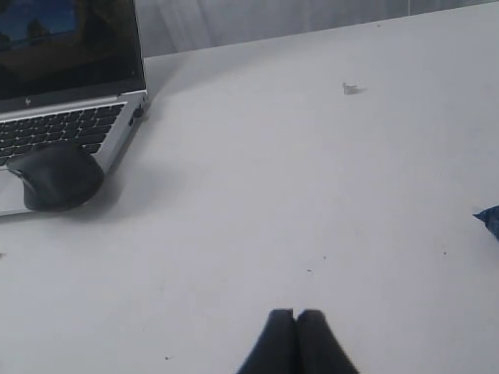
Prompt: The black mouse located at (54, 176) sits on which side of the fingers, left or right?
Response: left

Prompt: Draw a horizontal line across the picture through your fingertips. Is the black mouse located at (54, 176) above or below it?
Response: above

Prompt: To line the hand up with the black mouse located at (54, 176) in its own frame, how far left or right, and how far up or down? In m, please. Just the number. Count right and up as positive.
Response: (-0.194, -0.039)

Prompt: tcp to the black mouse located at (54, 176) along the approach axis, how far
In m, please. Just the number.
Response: 0.286

